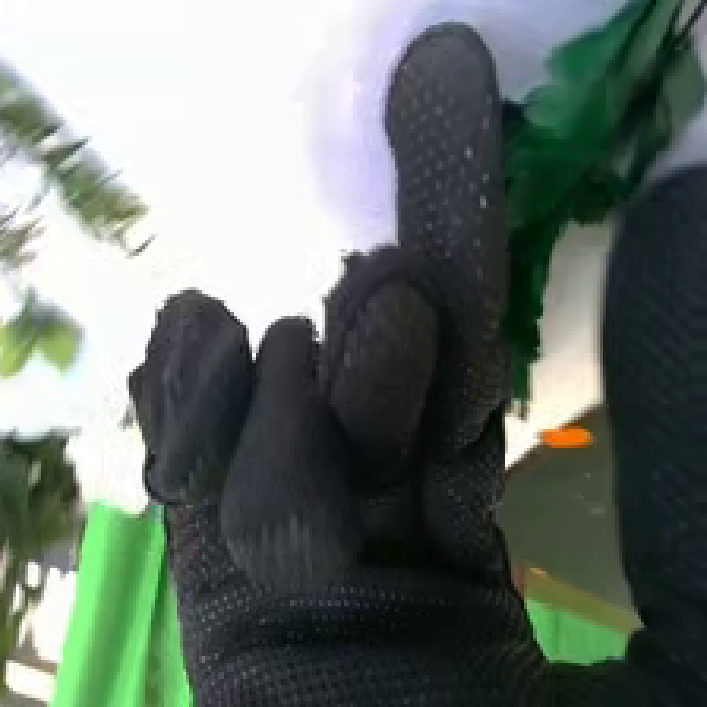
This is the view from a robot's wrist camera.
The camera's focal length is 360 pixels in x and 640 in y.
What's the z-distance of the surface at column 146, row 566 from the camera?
From the viewpoint of this photo, the surface at column 146, row 566 is 46.5 inches away.

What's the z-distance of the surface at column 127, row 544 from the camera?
The surface at column 127, row 544 appears at a camera distance of 46.5 inches.

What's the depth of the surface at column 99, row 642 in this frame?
The surface at column 99, row 642 is at a depth of 43.5 inches.

